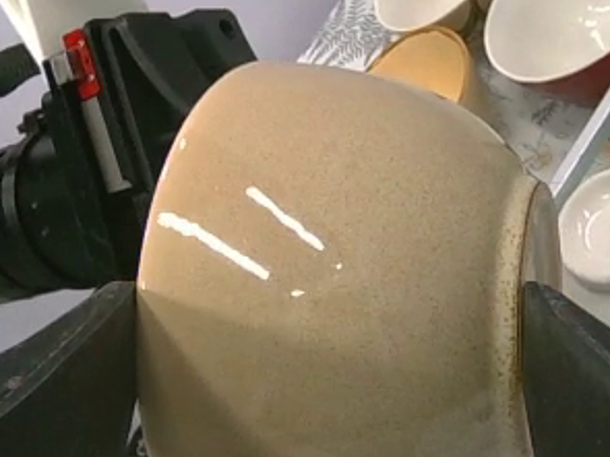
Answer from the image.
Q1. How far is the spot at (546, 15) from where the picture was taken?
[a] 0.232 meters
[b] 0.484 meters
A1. b

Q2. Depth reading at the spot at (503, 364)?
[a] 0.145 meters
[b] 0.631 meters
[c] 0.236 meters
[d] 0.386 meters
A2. a

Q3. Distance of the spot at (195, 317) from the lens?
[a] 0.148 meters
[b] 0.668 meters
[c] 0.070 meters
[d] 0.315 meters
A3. a

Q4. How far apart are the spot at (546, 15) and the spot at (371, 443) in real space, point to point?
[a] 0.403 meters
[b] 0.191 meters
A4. a

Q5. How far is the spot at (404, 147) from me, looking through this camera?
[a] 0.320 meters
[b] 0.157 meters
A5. b

